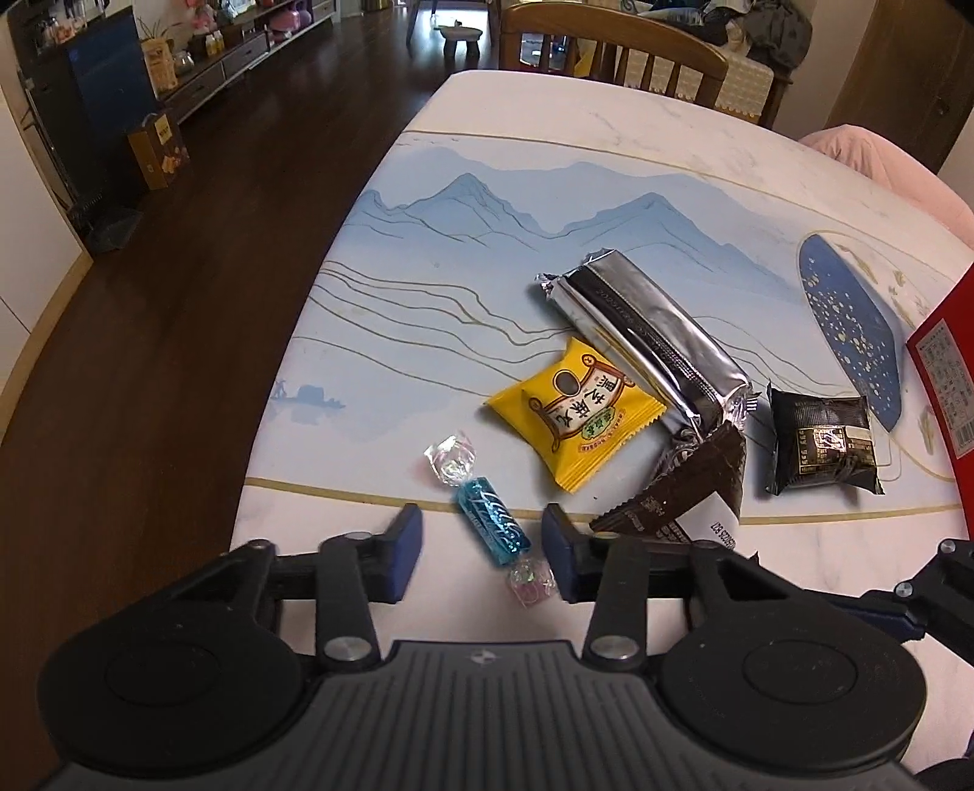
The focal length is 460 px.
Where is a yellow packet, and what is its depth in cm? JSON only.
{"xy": [576, 410], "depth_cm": 17.2}
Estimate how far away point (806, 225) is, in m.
0.305
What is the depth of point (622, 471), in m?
0.186
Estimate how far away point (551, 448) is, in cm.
17.5
